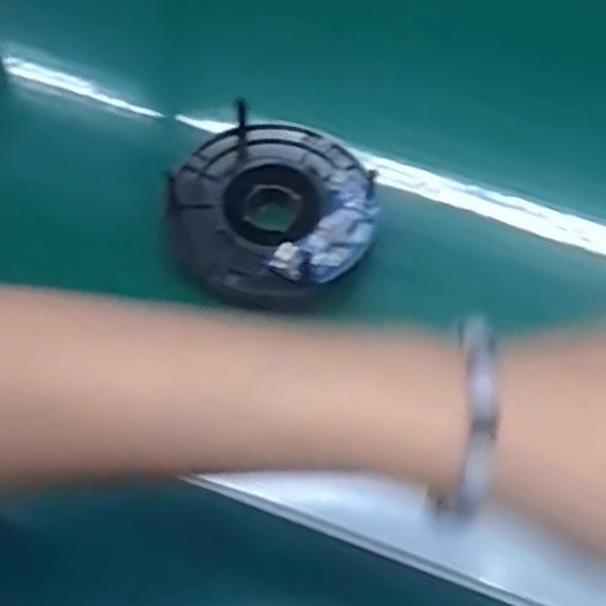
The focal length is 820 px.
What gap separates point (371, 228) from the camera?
39.0cm

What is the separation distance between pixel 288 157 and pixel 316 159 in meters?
0.015

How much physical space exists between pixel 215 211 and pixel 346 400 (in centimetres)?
22.7

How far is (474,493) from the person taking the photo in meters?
0.168

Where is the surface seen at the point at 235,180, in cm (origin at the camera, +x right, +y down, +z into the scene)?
(-3.4, -6.2, 40.7)

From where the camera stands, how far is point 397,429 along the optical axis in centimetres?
18.8

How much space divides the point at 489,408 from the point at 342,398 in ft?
0.108

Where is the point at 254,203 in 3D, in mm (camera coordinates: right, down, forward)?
(-24, -50, 406)

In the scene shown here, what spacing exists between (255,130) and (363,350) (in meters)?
0.257

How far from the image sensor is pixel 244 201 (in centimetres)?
40.4

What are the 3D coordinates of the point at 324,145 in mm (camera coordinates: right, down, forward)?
(11, -81, 417)

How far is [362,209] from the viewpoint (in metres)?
0.391

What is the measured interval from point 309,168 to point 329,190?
0.072ft

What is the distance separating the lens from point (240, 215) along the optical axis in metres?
0.400

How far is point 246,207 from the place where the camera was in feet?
1.321

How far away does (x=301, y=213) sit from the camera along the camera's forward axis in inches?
15.85

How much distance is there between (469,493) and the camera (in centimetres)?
16.8
